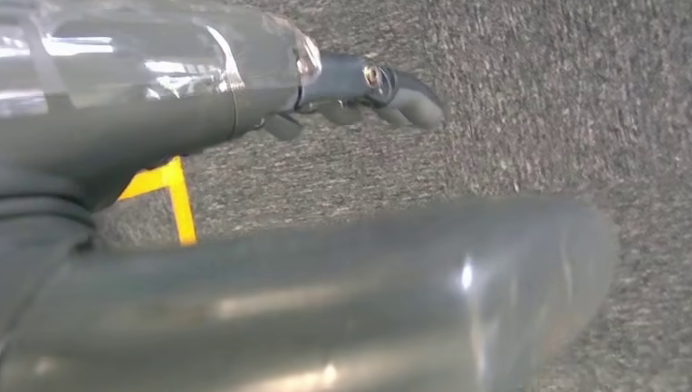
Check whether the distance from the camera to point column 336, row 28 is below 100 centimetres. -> yes
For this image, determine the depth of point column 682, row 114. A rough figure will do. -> about 40 centimetres
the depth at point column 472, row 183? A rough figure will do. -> about 47 centimetres
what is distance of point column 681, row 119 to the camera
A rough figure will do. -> about 40 centimetres
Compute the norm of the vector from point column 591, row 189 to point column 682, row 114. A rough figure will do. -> about 12 centimetres
